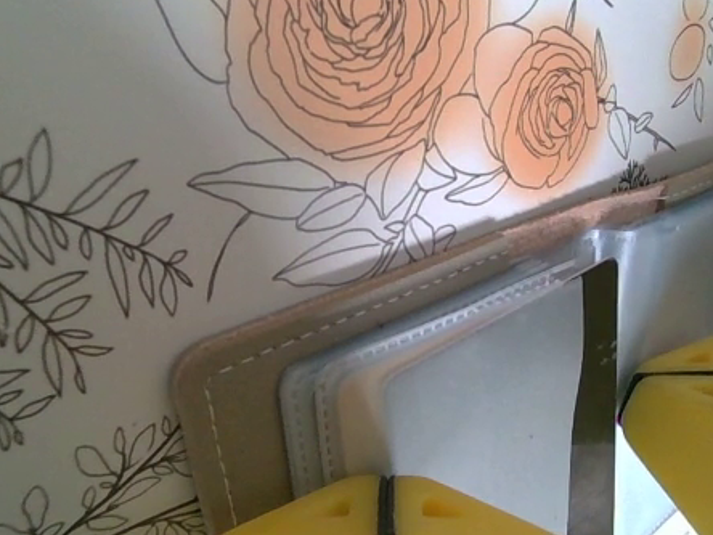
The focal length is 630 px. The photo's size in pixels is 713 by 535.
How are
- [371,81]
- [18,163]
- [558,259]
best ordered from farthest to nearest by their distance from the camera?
[558,259], [371,81], [18,163]

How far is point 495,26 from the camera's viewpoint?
3.62 inches

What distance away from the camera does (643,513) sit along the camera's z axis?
17.3 cm

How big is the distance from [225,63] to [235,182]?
0.044ft

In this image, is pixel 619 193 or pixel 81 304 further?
pixel 619 193

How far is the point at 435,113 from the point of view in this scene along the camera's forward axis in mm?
90

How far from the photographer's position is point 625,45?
11.2 cm

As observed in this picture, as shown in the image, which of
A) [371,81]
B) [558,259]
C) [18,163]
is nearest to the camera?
[18,163]

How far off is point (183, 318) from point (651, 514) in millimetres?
162

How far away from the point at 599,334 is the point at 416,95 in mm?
69

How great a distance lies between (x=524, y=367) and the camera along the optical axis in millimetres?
112

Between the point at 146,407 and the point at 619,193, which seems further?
the point at 619,193

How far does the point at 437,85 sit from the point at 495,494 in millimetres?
74

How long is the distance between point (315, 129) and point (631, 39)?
68 millimetres

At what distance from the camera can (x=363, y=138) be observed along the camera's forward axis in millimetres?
84

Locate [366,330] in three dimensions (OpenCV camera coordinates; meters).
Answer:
(0.002, 0.009, 0.094)

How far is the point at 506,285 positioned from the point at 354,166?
0.126 ft

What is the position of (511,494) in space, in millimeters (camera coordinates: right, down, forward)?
(30, 44, 119)

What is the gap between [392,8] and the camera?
81mm

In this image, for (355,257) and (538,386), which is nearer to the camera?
(355,257)

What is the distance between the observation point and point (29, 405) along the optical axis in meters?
0.069

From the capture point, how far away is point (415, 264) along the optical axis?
9.7 cm

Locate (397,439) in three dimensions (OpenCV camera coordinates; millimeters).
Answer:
(6, 26, 95)
